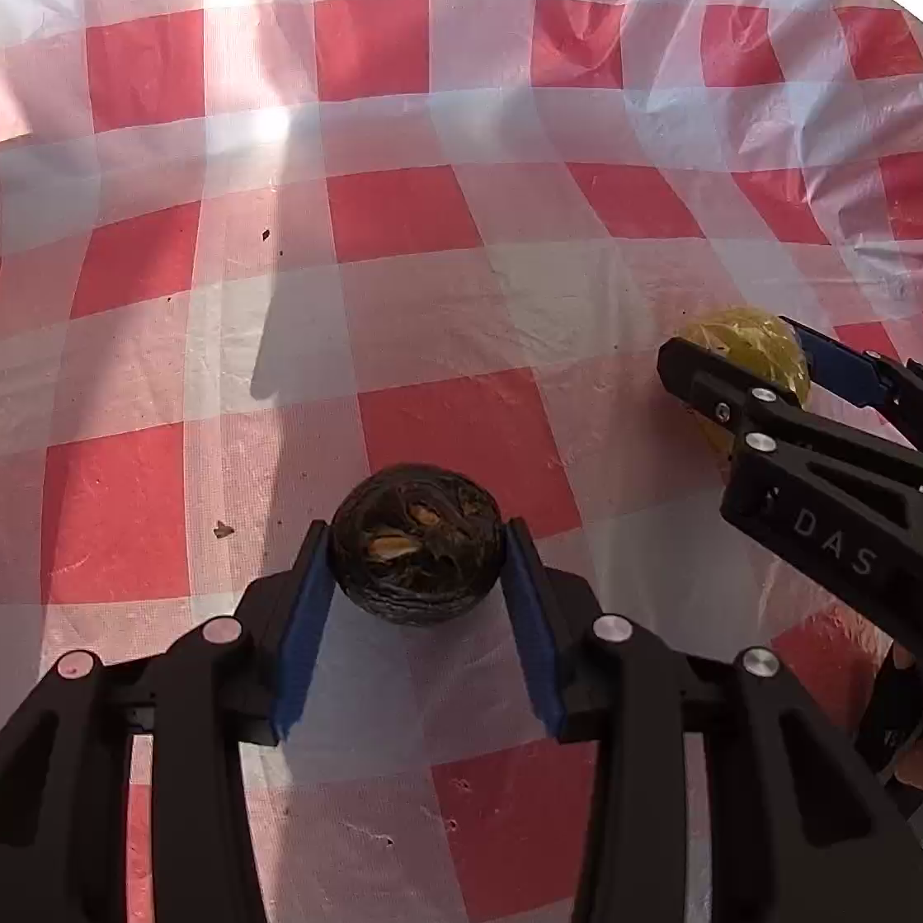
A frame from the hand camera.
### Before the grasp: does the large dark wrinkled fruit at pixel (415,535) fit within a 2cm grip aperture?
No

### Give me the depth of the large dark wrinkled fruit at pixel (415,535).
10.6cm

